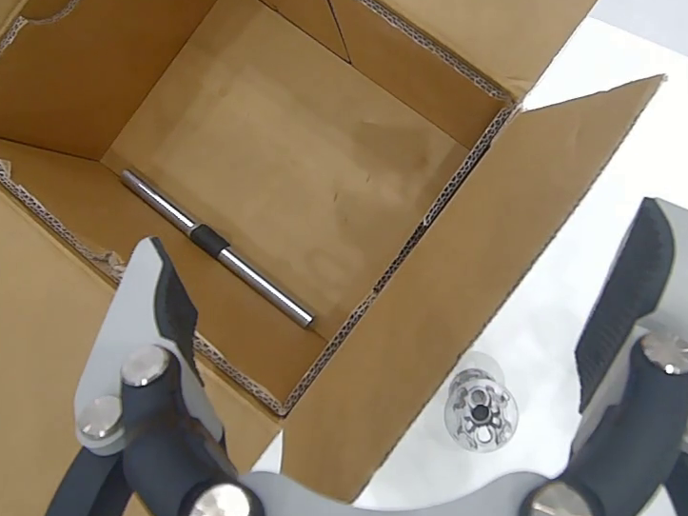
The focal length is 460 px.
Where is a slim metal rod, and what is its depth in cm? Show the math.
Location: (209, 239)
Edges: (122, 172), (312, 321)
Span in the image = √((312 - 122)² + (321 - 172)²) = 241 px
Actual span ≈ 21.7 cm
Distance from the camera = focal length · actual span / span in the image = 460 · 21.7 / 241 = 41.4 cm
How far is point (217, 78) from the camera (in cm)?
43.6
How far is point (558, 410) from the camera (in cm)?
40.9
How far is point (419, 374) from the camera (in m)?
0.166
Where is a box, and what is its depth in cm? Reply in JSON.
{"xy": [167, 27], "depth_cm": 40.5}
